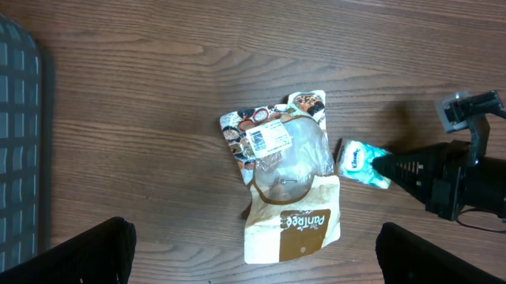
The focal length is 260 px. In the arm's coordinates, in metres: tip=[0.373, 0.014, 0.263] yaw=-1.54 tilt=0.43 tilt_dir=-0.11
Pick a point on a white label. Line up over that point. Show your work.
White label: pixel (269, 138)
Going straight down, the gripper lands at: (241, 162)
Offset right in the image ≈ 0.034 m
Offset up in the image ≈ 0.031 m
Image right, in the arm's axes = (cos(yaw), sin(yaw)) = (cos(-1.54), sin(-1.54)) = (0.031, -1.000)
Image up, in the arm's axes = (-sin(yaw), cos(yaw)) = (1.000, 0.031)
Move = offset right × image right + offset up × image up = 0.034 × (0.031, -1.000) + 0.031 × (1.000, 0.031) = (0.032, -0.033) m
Target = tip + move = (0.373, 0.014) + (0.032, -0.033) = (0.405, -0.019) m
Distance to move = √(0.032² + (-0.033)²) = 0.046 m
Lined up already (within 0.02 m)? 0.046 ≥ 0.02, so no
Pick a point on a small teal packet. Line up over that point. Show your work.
Small teal packet: pixel (359, 153)
Going straight down, the gripper lands at: (241, 162)
Offset right in the image ≈ 0.152 m
Offset up in the image ≈ 0.012 m
Image right, in the arm's axes = (cos(yaw), sin(yaw)) = (cos(-1.54), sin(-1.54)) = (0.031, -1.000)
Image up, in the arm's axes = (-sin(yaw), cos(yaw)) = (1.000, 0.031)
Move = offset right × image right + offset up × image up = 0.152 × (0.031, -1.000) + 0.012 × (1.000, 0.031) = (0.017, -0.152) m
Target = tip + move = (0.373, 0.014) + (0.017, -0.152) = (0.390, -0.138) m
Distance to move = √(0.017² + (-0.152)²) = 0.153 m
Lined up already (within 0.02 m)? 0.153 ≥ 0.02, so no
